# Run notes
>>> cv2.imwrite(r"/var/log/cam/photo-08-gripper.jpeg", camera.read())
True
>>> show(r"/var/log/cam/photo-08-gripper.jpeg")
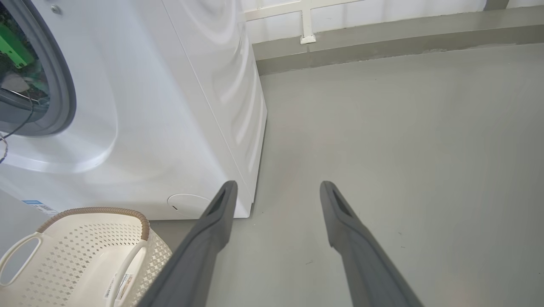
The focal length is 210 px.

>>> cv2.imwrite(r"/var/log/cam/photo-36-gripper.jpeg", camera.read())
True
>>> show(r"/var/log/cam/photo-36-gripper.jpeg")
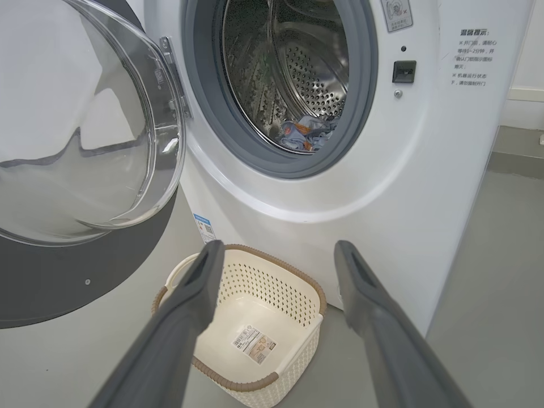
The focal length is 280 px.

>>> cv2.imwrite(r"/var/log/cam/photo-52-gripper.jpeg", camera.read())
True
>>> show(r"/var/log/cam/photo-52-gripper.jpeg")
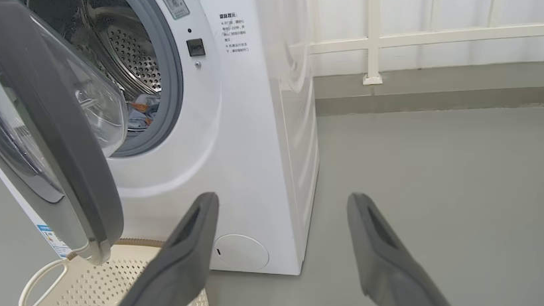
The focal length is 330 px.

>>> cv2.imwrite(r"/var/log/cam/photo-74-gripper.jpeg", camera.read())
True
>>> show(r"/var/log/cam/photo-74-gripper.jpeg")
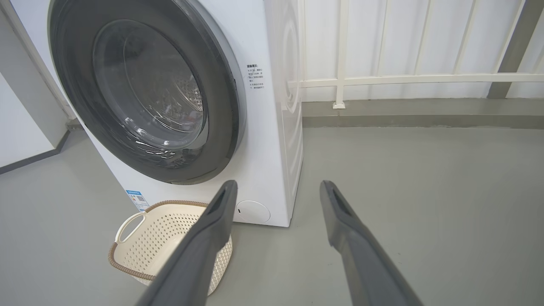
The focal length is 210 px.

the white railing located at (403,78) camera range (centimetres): 105.7
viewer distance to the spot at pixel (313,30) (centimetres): 104.5
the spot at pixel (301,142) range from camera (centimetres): 83.0
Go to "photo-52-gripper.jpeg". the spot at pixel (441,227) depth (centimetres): 66.4
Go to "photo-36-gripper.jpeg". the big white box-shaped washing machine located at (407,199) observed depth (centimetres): 33.0
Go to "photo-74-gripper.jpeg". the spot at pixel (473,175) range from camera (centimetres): 72.1
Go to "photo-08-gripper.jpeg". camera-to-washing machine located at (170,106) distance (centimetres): 24.1
